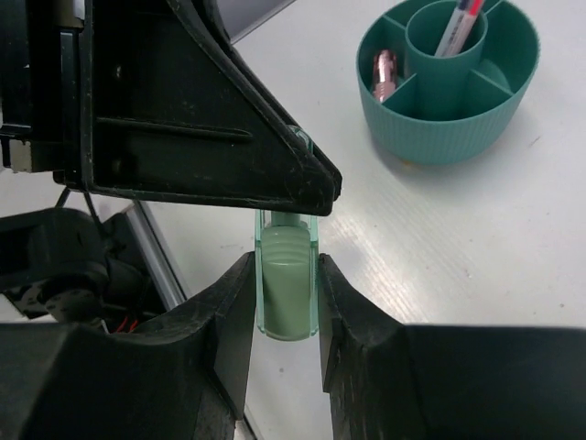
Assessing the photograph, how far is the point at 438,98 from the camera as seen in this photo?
1.054 ft

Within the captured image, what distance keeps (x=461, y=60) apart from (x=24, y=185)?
1.893 feet

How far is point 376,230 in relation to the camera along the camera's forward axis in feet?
1.194

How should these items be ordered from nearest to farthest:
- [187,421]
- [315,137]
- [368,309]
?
[187,421], [368,309], [315,137]

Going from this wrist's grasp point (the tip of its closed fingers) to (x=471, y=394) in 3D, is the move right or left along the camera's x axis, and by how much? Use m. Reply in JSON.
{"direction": "right", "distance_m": 0.020}

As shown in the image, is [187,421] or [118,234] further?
[118,234]

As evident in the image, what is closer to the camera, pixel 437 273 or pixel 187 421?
pixel 187 421

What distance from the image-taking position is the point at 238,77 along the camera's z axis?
0.118m

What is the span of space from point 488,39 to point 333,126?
174mm

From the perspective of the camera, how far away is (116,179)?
4.84 inches

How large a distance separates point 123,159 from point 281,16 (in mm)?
475

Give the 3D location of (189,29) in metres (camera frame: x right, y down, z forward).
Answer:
(-0.035, -0.059, 0.112)

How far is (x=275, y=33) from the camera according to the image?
502 mm

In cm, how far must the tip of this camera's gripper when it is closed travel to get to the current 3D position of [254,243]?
24.8

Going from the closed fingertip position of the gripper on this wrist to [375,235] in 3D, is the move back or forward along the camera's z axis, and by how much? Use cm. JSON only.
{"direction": "forward", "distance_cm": 21.3}

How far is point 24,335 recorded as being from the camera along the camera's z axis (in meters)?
0.033

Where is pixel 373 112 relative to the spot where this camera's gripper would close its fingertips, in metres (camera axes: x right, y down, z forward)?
(0.071, -0.115, 0.178)

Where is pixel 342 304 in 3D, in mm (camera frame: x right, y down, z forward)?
(11, 22, 91)

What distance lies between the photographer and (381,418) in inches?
1.63

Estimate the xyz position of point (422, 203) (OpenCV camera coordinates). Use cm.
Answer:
(12.3, -1.4, 36.3)

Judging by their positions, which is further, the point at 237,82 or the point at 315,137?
the point at 315,137

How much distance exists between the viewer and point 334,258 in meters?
0.365

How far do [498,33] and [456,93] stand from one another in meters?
0.073

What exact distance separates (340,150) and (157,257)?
0.242 m

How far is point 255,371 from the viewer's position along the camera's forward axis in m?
0.344

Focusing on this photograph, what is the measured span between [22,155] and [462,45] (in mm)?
323

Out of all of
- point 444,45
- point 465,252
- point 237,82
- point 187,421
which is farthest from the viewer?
point 465,252
